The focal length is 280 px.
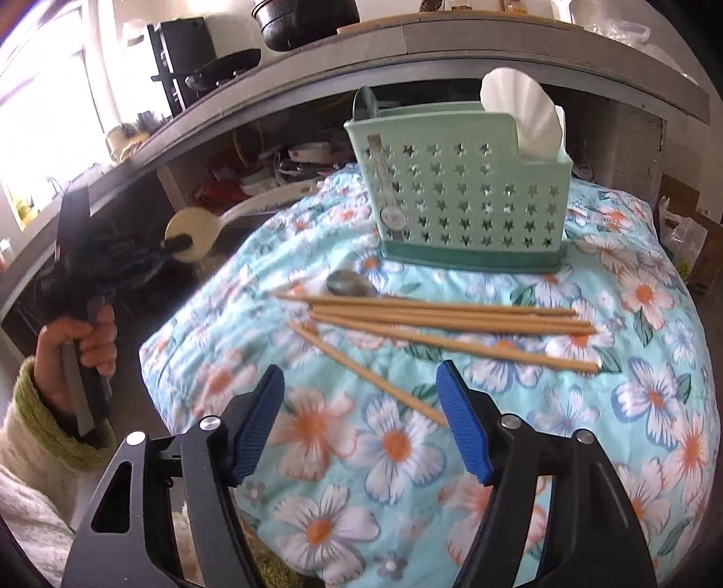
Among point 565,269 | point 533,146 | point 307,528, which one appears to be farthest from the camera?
point 565,269

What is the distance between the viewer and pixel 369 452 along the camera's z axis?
0.489ft

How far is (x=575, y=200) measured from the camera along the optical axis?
0.962 ft

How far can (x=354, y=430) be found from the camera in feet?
0.53

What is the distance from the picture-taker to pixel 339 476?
0.14 meters

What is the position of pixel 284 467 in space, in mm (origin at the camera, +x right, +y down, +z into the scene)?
(-47, 106, 147)

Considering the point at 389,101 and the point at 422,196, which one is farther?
the point at 389,101

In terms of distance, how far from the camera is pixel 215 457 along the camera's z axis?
0.199 ft

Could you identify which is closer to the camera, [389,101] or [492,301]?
[492,301]

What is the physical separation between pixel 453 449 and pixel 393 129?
0.721 ft

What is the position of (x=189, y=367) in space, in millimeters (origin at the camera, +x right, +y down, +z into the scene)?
(-166, 66, 230)

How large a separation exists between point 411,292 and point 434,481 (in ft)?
0.51

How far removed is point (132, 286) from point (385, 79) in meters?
0.52

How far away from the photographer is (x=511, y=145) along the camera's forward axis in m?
0.15

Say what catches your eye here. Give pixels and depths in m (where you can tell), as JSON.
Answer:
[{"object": "floral-covered table", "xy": [398, 447], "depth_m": 0.148}, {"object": "mint green utensil caddy", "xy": [457, 199], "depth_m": 0.200}, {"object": "white scoop", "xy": [519, 113], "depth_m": 0.126}, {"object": "cardboard box", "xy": [706, 258]}, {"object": "metal spoon", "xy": [348, 282], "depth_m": 0.254}]

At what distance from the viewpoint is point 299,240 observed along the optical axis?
328 millimetres

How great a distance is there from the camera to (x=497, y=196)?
0.18 metres

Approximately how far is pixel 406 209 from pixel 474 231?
0.06 m
